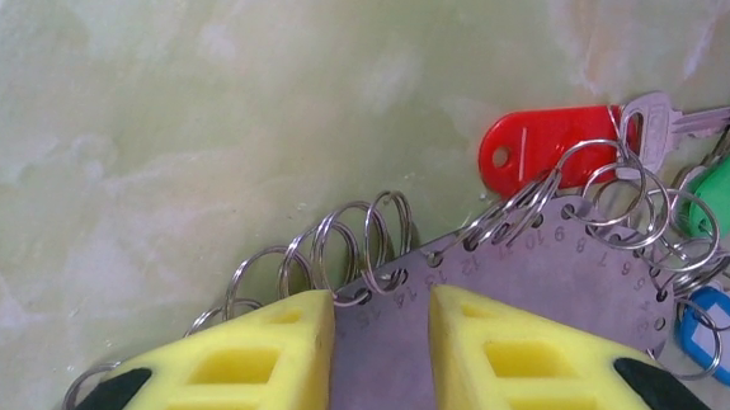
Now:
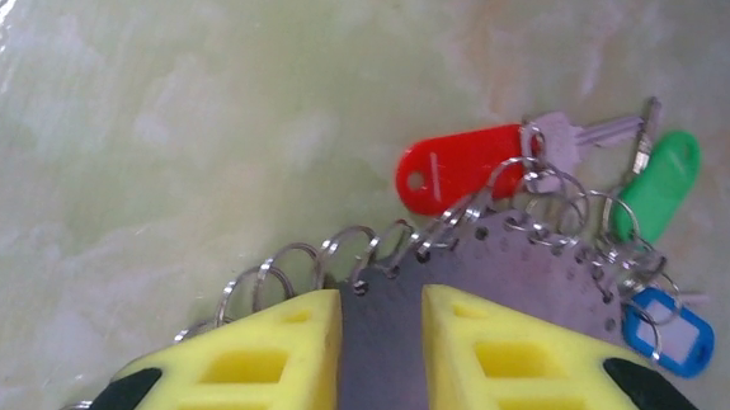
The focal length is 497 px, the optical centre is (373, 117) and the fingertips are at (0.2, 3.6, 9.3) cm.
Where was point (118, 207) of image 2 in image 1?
[172, 127]
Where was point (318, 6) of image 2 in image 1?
out of view
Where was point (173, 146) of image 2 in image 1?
[240, 66]
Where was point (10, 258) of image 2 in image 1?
[47, 169]
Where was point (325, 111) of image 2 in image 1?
[411, 50]
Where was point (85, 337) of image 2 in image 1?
[121, 268]
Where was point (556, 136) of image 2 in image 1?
[656, 120]
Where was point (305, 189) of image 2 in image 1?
[378, 136]
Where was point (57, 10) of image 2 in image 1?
out of view
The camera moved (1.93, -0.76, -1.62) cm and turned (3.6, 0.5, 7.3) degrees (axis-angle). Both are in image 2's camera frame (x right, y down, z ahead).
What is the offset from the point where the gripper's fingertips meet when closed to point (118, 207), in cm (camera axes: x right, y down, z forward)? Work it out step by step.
Match in image 1: (172, 127)
Lens distortion: small
With the camera's turn undone = (172, 127) rotated by (-3.6, -0.5, -7.3) degrees = (171, 184)
Disparity in x = 171 - 118 = 53 px
Pixels from centre = 171 - 373 = -202 px
Depth = (focal length · move right - pixels from centre · move ahead) / disparity = (497 · 1.93 - (-202) · (-1.62)) / 53 = (959.21 - 327.24) / 53 = 631.97 / 53 = 11.9 cm
Right of the camera = (x - centre x) · depth / focal length = (118 - 373) · 11.9 / 497 = -6.1 cm
Down from the camera = (y - centre y) · depth / focal length = (207 - 117) · 11.9 / 497 = 2.2 cm
Offset = (right, down, depth) - fingertips = (-6.1, 2.2, 11.9) - (0.2, 3.6, 9.3) = (-6.3, -1.4, 2.6) cm
Would the fingertips close on that exact spot? no
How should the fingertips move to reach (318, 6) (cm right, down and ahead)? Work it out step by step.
Match in image 1: out of view, so can't triangulate
Depth by eye ≈ 13.1 cm
Right of the camera = (x - centre x) · depth / focal length = (318 - 373) · 13.1 / 497 = -1.4 cm
Down from the camera = (y - centre y) · depth / focal length = (6 - 117) · 13.1 / 497 = -2.9 cm
Offset = (right, down, depth) - fingertips = (-1.4, -2.9, 13.1) - (0.2, 3.6, 9.3) = (-1.6, -6.5, 3.8) cm
Would the fingertips close on that exact spot? no
